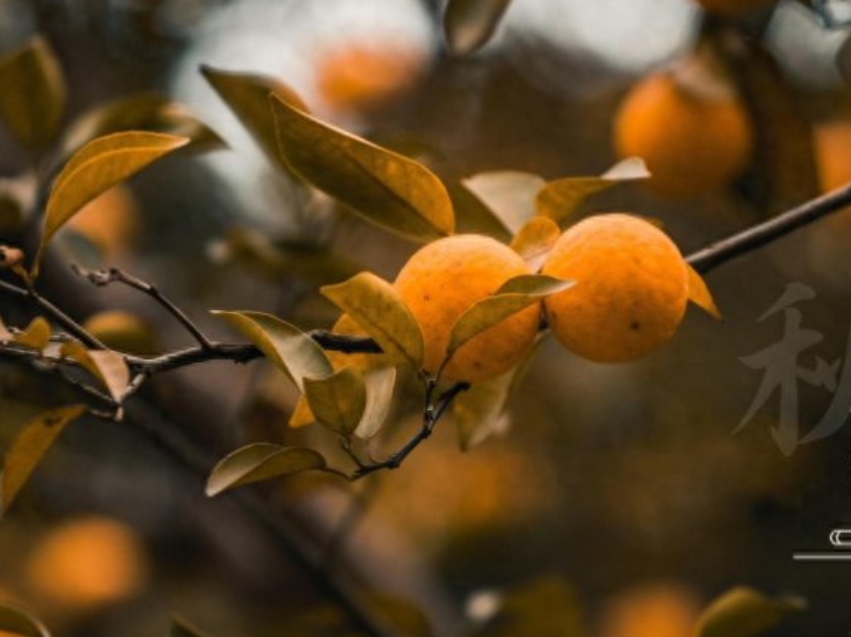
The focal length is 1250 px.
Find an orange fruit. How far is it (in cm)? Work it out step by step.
Location: (454, 294)
Endpoints: (438, 240), (496, 375)
Apparent size = √((496 − 438)² + (375 − 240)²) = 147 px
True size ≈ 3.9 cm
Distance = focal length × true size ÷ apparent size = 1250 × 3.9 ÷ 147 = 33.2 cm
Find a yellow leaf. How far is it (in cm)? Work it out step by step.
Location: (365, 175)
Endpoints: (273, 118), (453, 228)
Apparent size = √((453 − 273)² + (228 − 118)²) = 211 px
True size ≈ 5.8 cm
Distance = focal length × true size ÷ apparent size = 1250 × 5.8 ÷ 211 = 34.4 cm
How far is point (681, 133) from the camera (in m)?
0.481
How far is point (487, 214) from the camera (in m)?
0.416
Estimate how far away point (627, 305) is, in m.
0.326
